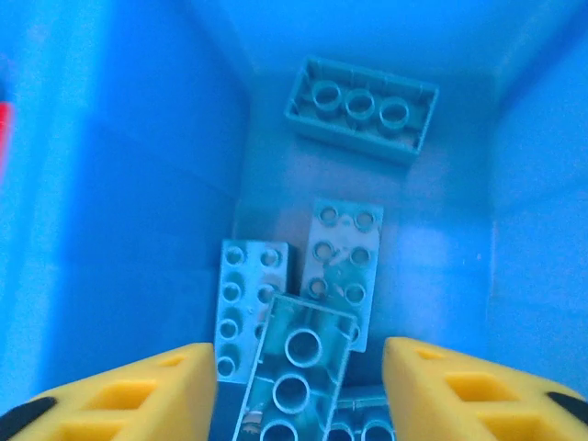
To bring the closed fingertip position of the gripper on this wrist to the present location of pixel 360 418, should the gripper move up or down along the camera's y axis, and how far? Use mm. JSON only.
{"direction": "down", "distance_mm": 46}

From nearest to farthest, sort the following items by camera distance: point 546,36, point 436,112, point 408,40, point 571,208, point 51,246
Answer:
point 51,246 → point 571,208 → point 546,36 → point 408,40 → point 436,112

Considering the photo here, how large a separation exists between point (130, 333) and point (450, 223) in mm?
144

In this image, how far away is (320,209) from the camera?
0.524ft

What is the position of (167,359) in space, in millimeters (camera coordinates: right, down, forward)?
(-28, 31, 79)

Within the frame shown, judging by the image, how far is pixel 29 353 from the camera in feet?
0.257

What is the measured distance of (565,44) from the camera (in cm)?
11.9

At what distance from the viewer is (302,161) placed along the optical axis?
188mm

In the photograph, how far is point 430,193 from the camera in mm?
175

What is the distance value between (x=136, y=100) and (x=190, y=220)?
0.176 ft

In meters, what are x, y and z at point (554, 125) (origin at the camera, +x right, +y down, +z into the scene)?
(0.088, -0.033, 0.121)

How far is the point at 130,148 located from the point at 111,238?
2.7cm

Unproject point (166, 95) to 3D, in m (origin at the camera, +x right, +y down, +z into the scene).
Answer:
(-0.043, -0.042, 0.120)

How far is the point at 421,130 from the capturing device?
16.1cm

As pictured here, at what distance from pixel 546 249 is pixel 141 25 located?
146mm

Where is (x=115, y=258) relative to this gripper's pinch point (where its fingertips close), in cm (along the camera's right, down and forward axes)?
(-5.3, -2.5, 0.9)

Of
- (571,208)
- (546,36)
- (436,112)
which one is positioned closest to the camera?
(571,208)

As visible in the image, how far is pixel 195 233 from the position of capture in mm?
150

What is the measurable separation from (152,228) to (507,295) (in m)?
0.138

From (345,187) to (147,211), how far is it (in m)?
0.100

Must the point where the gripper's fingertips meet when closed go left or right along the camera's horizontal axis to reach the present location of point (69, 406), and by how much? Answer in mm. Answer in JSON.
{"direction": "left", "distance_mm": 40}

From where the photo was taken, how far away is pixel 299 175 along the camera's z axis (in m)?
0.187

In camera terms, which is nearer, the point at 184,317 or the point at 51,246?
the point at 51,246

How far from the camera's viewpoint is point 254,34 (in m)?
0.165

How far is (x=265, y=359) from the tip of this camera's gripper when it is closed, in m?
0.056

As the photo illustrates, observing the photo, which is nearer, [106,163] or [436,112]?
[106,163]

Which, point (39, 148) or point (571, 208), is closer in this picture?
point (39, 148)
